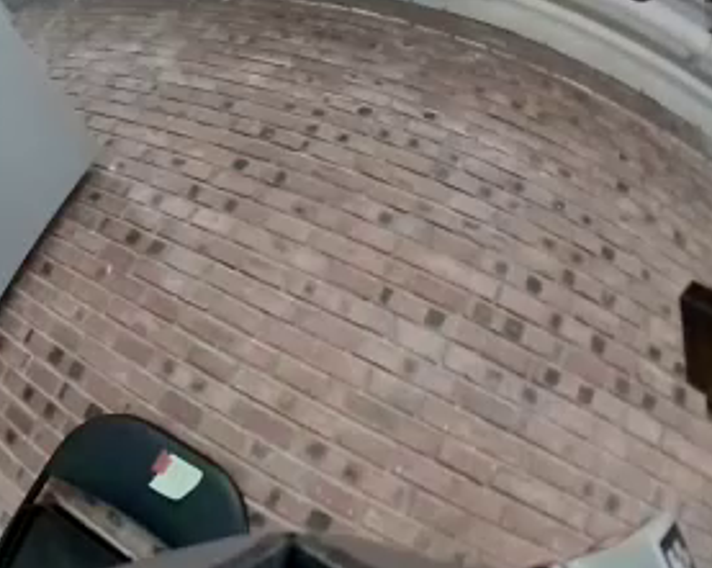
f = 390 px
<question>Give the depth of the point at (512, 73) relative to the camera. No need to be exact.</question>
<answer>1158 millimetres</answer>
<question>the depth at the chair located at (119, 492)? No need to be exact.</question>
<answer>590 millimetres</answer>
<question>Is the point at (492, 116) in excess of 3000 millimetres from the lens?</question>
<answer>No</answer>
<question>Judging by depth only, is the point at (127, 343) nearer to the viewer than the point at (330, 86)?</question>
<answer>Yes</answer>
<question>From this vantage point, how far off is the point at (50, 127)? No need to be exact.</question>
<answer>713 millimetres</answer>
